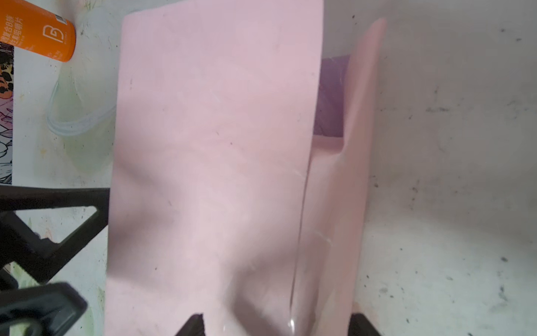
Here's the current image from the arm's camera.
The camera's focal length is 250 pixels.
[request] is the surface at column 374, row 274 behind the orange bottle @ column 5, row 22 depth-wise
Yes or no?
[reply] no
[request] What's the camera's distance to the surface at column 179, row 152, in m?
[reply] Its depth is about 0.118 m.
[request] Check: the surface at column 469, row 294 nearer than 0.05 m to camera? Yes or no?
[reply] no
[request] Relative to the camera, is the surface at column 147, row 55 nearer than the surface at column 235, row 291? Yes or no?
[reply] no
